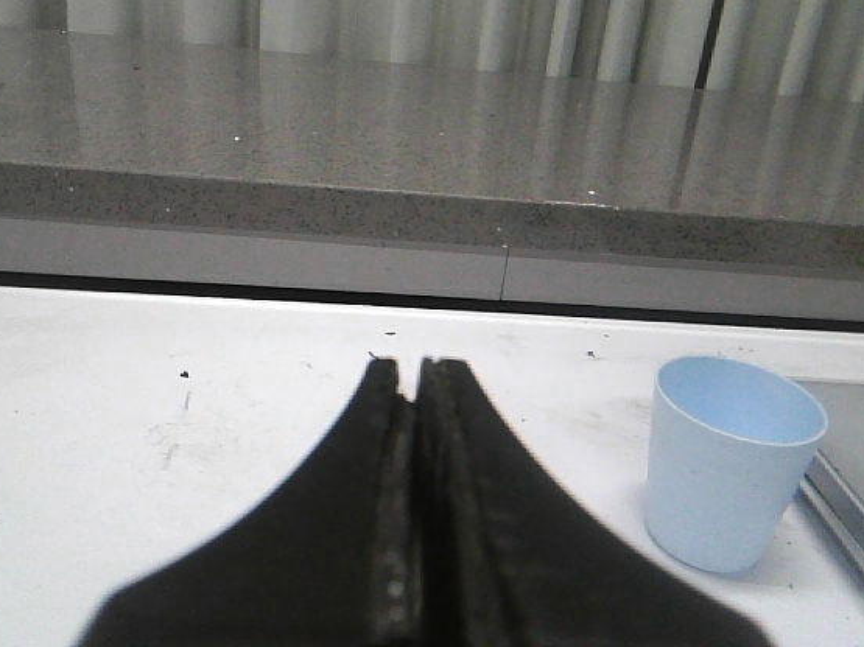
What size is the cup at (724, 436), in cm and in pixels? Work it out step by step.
Actual span ≈ 10.3 cm
Opposite edges: (667, 551), (759, 368)
Apparent span = sqrt((759 - 667)^2 + (551 - 368)^2) = 205 px
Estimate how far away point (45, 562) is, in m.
0.334
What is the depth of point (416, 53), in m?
1.040
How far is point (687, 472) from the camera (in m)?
0.354
